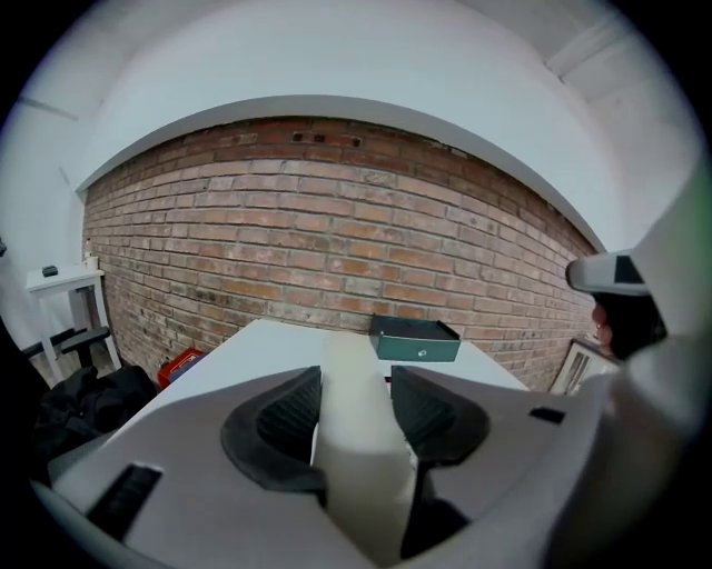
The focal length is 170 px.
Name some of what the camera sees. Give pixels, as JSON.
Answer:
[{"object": "handset", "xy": [358, 456]}]

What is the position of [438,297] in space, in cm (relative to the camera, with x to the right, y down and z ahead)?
(28.5, 4.5, 54.5)

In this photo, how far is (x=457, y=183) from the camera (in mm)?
484

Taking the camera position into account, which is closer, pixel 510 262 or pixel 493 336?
pixel 510 262

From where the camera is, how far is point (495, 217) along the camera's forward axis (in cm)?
50.9

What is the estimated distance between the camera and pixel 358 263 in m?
0.514

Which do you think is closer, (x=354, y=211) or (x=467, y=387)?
(x=467, y=387)

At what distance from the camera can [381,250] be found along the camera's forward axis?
1.674 feet

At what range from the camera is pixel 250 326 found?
46.5cm

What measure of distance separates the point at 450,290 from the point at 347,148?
1.925 feet

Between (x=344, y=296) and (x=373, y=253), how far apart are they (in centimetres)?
16.0

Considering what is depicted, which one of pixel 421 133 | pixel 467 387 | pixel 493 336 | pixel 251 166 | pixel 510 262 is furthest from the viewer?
pixel 493 336

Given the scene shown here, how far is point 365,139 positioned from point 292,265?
0.476m

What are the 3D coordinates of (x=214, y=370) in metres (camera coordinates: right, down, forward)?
(-0.290, 0.177, 0.261)

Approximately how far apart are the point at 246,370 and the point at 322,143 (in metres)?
0.665

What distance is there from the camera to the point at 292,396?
0.205 ft

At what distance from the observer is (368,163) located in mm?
464

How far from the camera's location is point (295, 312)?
52.8cm
